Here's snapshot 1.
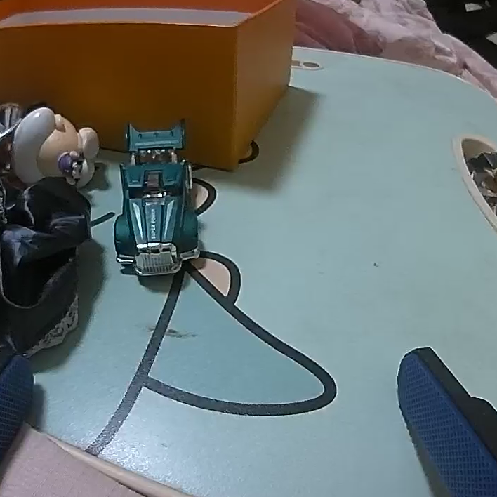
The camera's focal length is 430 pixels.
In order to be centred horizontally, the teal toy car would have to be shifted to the right.
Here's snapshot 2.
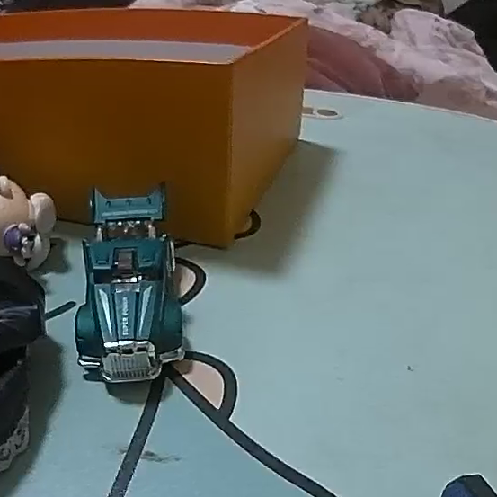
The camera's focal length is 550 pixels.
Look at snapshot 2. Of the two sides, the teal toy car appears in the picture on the left.
